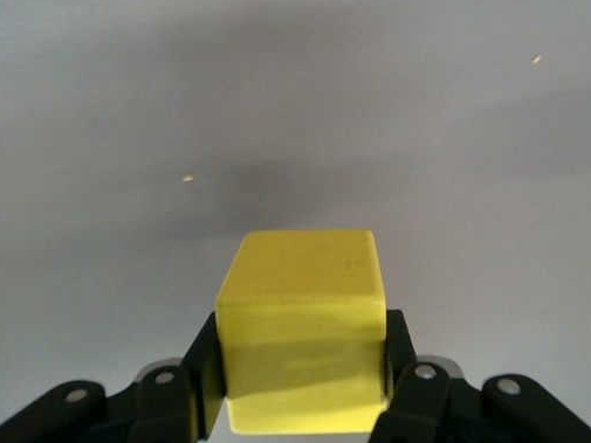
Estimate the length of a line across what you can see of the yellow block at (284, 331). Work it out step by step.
Real span ~ 5.1 cm
Edge pixels: (218, 331), (385, 331)
Apparent span = 385 - 218 = 167 px
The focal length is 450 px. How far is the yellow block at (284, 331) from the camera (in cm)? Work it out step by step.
Depth = focal length * real span / apparent span = 450 * 5.1 / 167 = 13.7 cm
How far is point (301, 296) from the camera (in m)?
0.136
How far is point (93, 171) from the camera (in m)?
0.328
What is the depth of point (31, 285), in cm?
37.6
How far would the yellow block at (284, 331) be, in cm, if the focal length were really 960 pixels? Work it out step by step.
Depth = focal length * real span / apparent span = 960 * 5.1 / 167 = 29.3 cm
